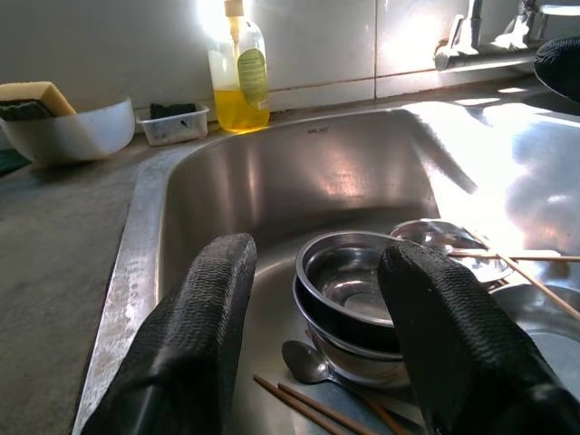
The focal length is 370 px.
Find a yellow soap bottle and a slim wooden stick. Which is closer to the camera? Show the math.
Yellow soap bottle: pixel (236, 54), depth ≈ 43.6 cm
Slim wooden stick: pixel (323, 423), depth ≈ 32.1 cm
Comparison: 32.1 < 43.6
Closer: slim wooden stick
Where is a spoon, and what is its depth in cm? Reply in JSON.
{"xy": [309, 366], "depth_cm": 35.9}
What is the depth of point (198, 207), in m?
0.379
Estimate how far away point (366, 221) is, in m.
0.559
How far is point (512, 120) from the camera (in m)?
0.454
